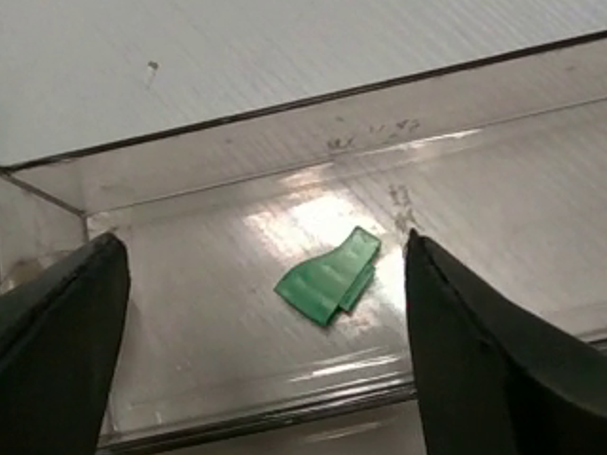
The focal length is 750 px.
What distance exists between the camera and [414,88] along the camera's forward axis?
201 millimetres

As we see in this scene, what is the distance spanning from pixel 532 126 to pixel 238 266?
0.110m

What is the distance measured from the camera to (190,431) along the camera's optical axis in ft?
0.625

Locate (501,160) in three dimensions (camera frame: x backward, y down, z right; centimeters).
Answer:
(-25.0, -2.3, 6.7)

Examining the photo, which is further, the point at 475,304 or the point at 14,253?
the point at 14,253

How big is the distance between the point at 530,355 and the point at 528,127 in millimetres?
177

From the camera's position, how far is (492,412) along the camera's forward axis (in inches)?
3.49

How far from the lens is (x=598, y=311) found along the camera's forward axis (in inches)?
9.45

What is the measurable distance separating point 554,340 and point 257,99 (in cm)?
18.3

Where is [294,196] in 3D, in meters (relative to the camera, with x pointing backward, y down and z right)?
(-0.253, -0.011, -0.003)

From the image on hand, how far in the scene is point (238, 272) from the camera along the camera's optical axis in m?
0.251

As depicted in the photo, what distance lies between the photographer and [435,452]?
0.124 m

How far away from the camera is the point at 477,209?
0.248m

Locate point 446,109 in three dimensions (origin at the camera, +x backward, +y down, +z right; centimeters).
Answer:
(-22.9, -3.7, 4.4)

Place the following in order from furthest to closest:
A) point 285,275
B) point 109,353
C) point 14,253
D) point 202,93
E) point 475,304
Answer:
point 202,93 → point 285,275 → point 14,253 → point 109,353 → point 475,304

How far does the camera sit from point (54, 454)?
11.0cm

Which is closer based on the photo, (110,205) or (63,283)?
(63,283)

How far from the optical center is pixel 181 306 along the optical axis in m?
0.251

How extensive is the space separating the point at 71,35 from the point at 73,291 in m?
0.183

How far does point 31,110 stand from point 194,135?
97mm

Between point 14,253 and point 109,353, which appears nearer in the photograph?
point 109,353

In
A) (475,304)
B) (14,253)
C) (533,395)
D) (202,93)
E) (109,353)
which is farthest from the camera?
(202,93)

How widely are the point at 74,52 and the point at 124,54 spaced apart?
0.062 feet
